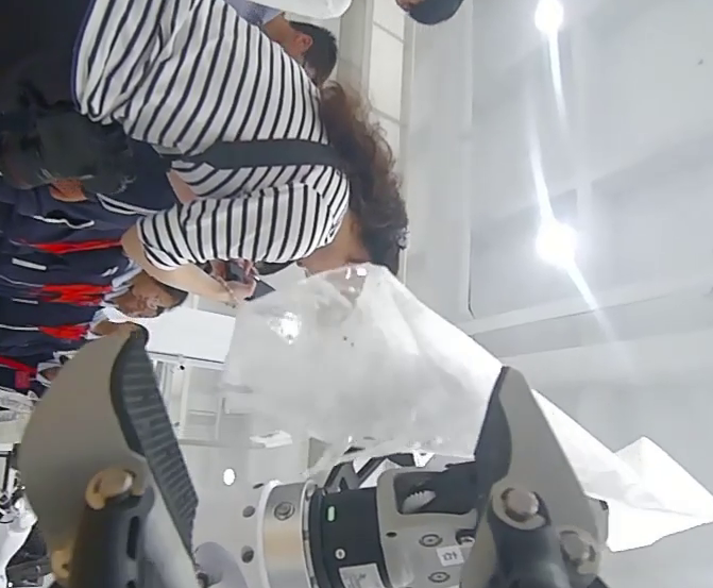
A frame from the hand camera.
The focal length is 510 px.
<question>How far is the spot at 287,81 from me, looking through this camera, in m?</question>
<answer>~0.784 metres.</answer>
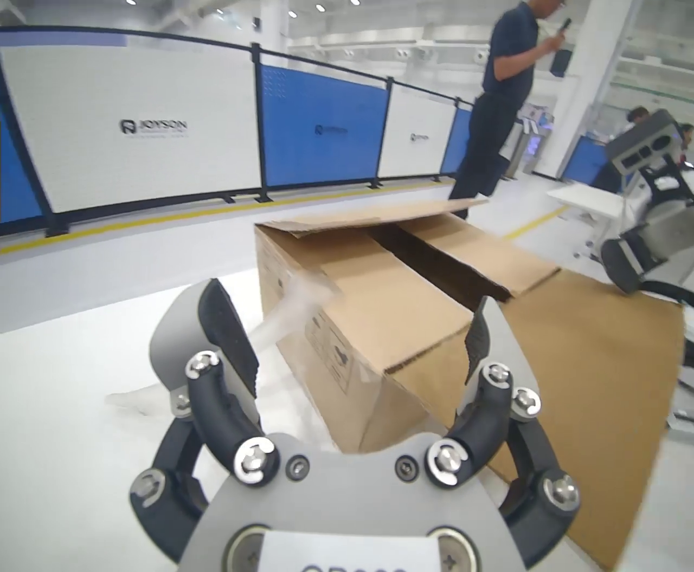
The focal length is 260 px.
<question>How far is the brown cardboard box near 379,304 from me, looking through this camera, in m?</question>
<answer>~0.202 metres.</answer>
